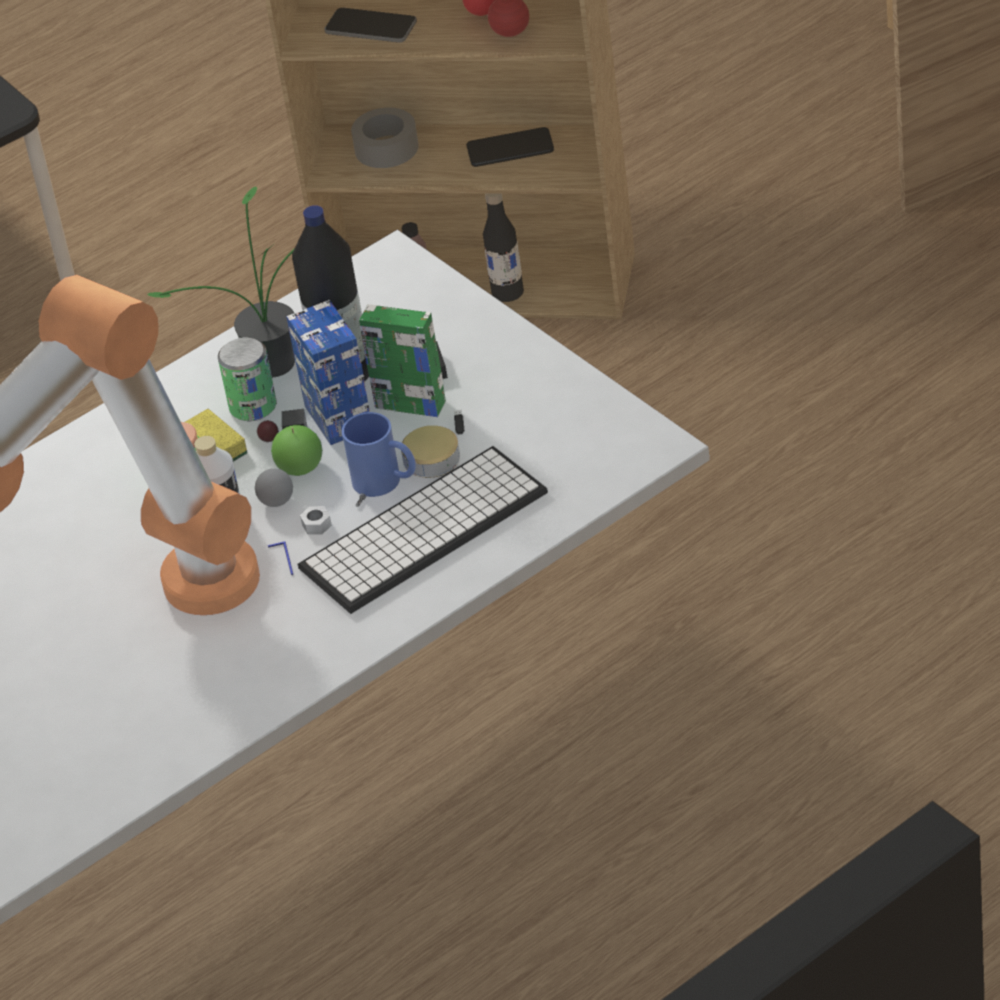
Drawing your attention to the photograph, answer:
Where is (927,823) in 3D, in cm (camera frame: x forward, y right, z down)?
(393.5, 48.7, 36.8)

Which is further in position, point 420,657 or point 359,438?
point 420,657

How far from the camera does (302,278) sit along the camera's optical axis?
16.794ft

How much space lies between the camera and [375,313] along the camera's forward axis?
5.101m

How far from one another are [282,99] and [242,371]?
180.8 cm

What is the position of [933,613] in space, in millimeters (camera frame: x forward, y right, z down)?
(5607, 703, 184)

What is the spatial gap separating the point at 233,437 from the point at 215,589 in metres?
0.329

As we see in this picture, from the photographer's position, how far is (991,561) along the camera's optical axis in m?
5.680

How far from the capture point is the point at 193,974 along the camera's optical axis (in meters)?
5.225

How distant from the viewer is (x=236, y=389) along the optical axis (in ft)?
16.992

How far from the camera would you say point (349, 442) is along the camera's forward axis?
16.432 ft

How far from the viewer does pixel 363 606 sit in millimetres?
4899

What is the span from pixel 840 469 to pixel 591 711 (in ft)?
2.232

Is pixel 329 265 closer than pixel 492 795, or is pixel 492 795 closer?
pixel 329 265

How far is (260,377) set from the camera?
5.173 metres

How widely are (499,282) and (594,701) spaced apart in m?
1.030

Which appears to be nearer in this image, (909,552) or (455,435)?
(455,435)
